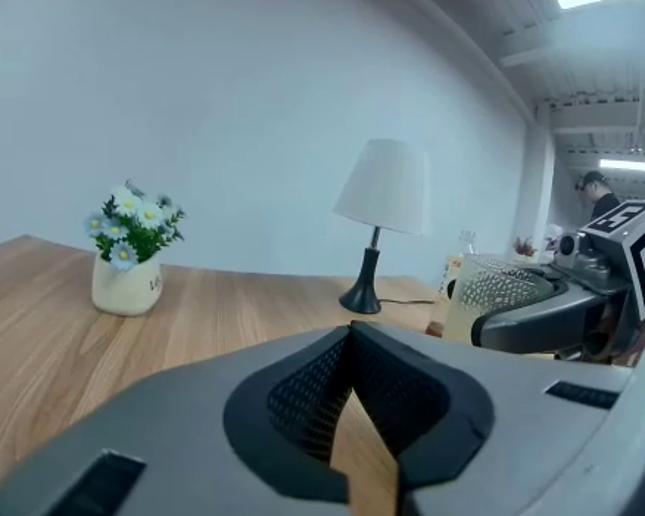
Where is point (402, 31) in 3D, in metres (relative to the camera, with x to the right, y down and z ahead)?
(0.456, -1.357, 0.850)

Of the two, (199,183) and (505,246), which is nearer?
(199,183)

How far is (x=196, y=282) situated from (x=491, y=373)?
0.462 metres

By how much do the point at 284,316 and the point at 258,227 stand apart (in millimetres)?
729

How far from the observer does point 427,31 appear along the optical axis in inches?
34.83

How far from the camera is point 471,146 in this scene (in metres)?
1.335

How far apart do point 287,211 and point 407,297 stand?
0.712m

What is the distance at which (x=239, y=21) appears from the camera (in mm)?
650

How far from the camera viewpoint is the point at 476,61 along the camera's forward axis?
1058 mm

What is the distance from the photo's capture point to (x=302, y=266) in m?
1.189

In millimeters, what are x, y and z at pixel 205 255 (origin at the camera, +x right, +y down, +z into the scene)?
(-540, 5, 997)

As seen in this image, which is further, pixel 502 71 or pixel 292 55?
pixel 502 71

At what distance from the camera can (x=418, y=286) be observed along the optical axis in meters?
0.653

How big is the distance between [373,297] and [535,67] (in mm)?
2711

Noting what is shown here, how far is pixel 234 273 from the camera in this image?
494mm

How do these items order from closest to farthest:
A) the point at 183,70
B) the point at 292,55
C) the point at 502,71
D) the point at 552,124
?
the point at 183,70
the point at 292,55
the point at 502,71
the point at 552,124

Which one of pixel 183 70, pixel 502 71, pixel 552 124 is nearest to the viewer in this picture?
pixel 183 70

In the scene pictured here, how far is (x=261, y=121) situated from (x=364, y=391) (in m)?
1.062

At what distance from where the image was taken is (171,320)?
0.979 feet

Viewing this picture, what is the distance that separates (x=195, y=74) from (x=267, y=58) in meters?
0.337

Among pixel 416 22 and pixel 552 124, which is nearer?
pixel 416 22

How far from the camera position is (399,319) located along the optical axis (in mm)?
446

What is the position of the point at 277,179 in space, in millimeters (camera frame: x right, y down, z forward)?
(-216, -360, 987)
